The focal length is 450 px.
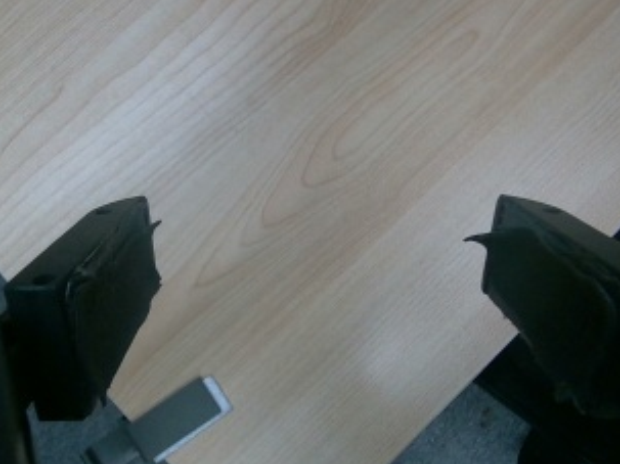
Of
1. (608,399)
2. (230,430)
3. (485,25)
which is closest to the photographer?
(608,399)

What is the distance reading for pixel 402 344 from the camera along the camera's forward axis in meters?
0.23

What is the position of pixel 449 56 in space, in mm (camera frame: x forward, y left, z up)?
(244, -75, 96)

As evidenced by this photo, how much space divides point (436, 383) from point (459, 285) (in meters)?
0.05

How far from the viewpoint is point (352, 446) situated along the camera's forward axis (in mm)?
224

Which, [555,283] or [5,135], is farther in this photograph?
[5,135]

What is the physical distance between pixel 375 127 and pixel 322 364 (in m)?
0.13

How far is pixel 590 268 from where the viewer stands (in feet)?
0.25

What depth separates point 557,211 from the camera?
0.10 m

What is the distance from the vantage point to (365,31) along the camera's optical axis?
0.798ft

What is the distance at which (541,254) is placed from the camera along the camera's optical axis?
0.285ft

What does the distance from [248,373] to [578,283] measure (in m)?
0.18

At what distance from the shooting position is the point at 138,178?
0.23m

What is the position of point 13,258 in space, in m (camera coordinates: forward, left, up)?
(0.224, 0.155, -0.014)

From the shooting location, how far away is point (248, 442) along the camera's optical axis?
0.728 ft

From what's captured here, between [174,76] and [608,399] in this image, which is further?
[174,76]

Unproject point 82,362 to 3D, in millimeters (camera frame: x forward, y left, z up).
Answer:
(70, 37, -21)

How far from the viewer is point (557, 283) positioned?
0.08m

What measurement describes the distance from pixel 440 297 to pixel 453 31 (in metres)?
0.14

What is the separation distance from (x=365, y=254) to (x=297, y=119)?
3.15 inches

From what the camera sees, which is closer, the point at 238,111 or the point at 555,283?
the point at 555,283

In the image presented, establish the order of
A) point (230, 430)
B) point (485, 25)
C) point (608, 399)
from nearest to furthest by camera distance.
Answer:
1. point (608, 399)
2. point (230, 430)
3. point (485, 25)

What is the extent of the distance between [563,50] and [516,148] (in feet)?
0.20
